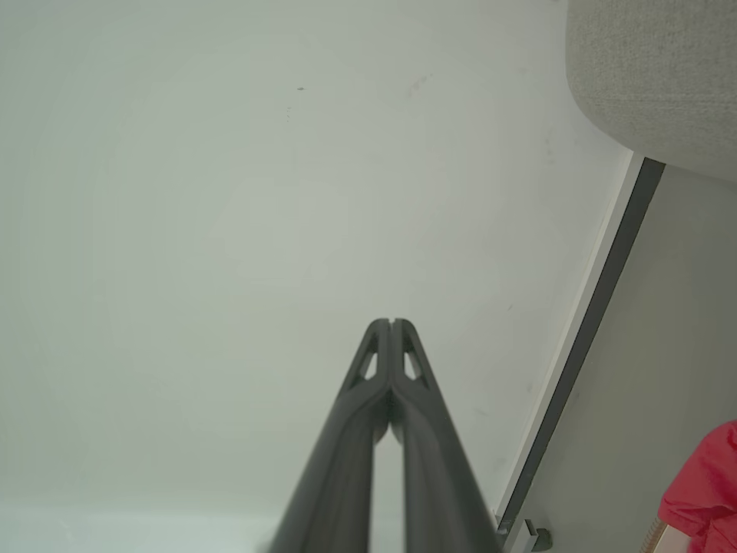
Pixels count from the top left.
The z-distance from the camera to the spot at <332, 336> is 74 cm.
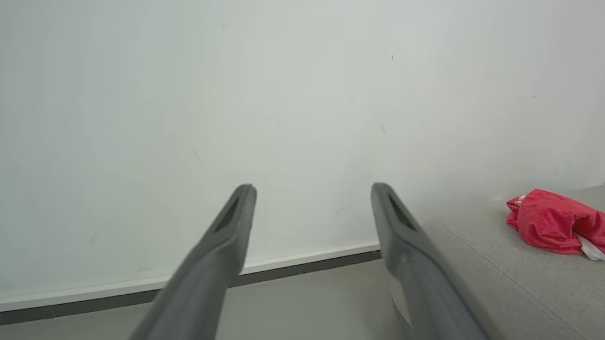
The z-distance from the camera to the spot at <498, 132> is 86 cm.
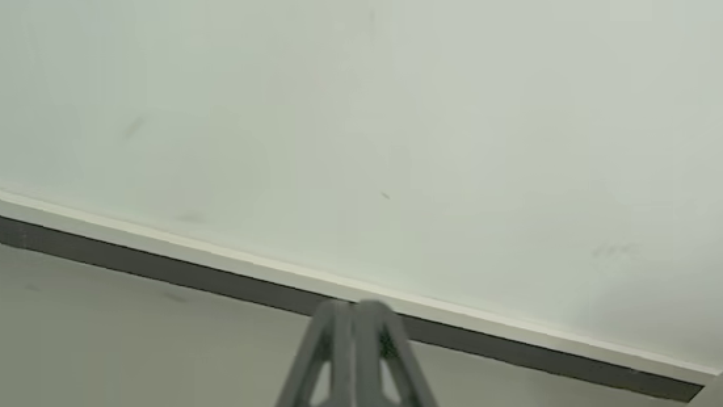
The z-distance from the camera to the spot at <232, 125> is 68 cm.
